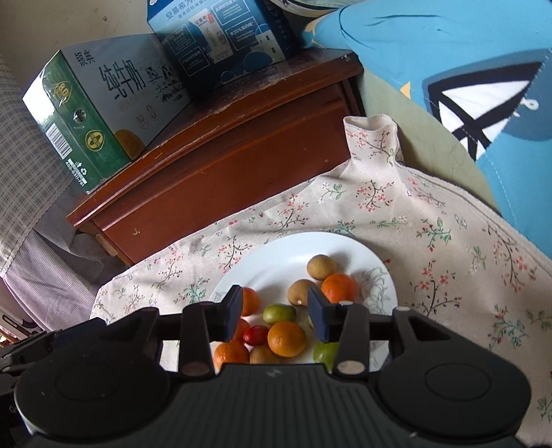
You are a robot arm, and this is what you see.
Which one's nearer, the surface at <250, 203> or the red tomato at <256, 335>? the red tomato at <256, 335>
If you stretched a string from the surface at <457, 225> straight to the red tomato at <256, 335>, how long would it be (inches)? 8.2 inches
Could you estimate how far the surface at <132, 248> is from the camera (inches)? 16.0 inches
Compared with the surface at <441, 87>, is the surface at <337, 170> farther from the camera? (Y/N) Y
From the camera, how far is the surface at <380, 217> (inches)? 11.4 inches
